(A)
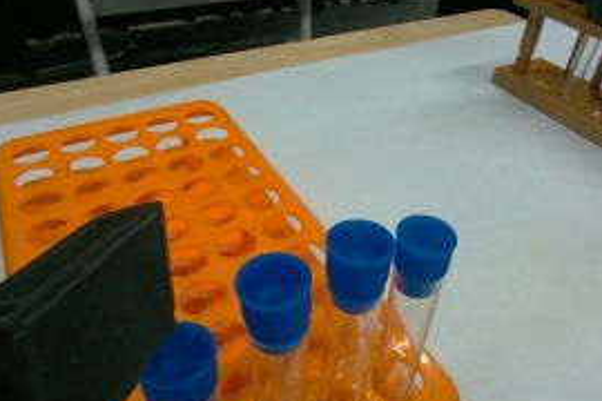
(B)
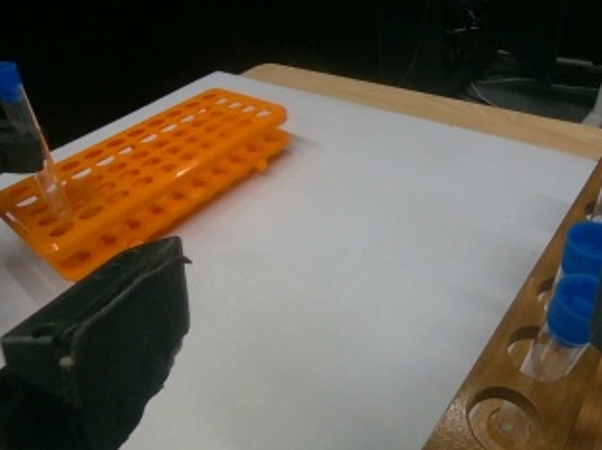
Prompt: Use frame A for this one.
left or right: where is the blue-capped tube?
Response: right

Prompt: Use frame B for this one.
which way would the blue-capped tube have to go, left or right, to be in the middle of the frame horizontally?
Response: right

